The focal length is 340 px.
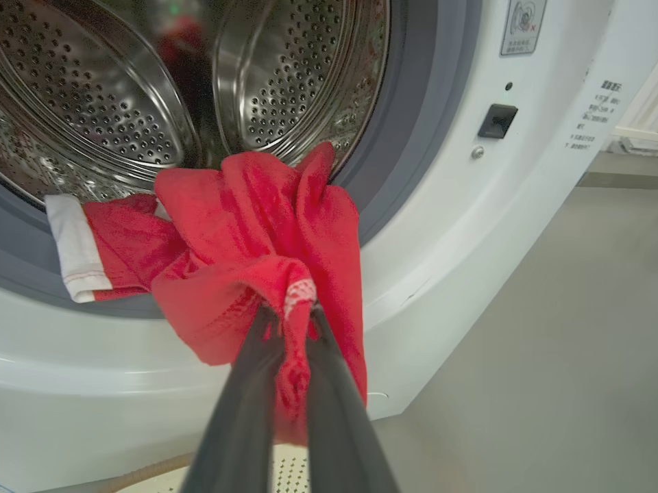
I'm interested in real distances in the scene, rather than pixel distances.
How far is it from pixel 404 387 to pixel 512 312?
0.42m

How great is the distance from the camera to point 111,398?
26.8cm

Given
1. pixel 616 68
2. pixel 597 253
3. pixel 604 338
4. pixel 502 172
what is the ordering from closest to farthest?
pixel 616 68, pixel 502 172, pixel 604 338, pixel 597 253

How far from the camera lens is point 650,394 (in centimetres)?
67.1

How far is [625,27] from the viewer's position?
18.8cm

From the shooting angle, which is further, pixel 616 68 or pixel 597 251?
pixel 597 251

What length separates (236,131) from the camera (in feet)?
1.65

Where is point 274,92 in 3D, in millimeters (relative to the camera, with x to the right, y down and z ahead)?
(-81, -232, 490)

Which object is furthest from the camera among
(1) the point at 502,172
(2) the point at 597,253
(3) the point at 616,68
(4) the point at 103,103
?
(2) the point at 597,253

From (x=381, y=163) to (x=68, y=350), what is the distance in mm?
276

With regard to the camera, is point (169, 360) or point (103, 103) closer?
point (169, 360)

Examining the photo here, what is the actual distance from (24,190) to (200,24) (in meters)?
0.30

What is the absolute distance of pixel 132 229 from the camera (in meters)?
0.25

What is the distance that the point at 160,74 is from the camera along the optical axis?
16.40 inches

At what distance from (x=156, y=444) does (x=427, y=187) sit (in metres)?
0.38

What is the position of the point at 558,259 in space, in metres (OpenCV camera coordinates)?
(0.620, 0.034, 0.945)

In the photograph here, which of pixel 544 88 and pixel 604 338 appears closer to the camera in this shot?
pixel 544 88

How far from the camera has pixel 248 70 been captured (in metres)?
0.45

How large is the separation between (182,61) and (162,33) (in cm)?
4.0

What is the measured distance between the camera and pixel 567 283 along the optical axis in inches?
34.37

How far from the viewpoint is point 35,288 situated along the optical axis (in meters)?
0.20

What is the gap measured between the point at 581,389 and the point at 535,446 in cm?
17.9

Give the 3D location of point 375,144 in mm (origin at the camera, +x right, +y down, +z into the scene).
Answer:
(35, -76, 254)
